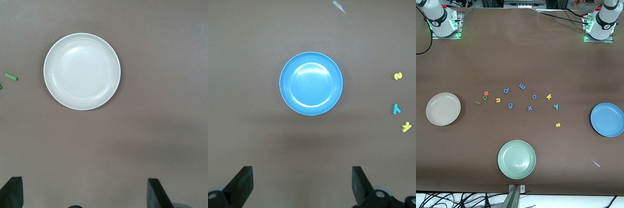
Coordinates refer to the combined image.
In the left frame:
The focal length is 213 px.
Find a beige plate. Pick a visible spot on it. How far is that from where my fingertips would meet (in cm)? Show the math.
Where the fingertips would meet: pixel (86, 183), depth ≈ 16.4 cm
Beige plate: pixel (81, 72), depth ≈ 56.8 cm
Forward = object depth − fingertip depth = 56.8 − 16.4 = 40.4 cm
Right of the fingertips ≈ -4.1 cm
Down from the fingertips ≈ -15.1 cm
Total distance = √(forward² + right² + down²) = √(40.4² + (-4.1)² + (-15.1)²) = 43.3 cm
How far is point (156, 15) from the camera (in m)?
0.544
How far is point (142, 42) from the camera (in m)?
0.559
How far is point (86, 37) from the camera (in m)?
0.539
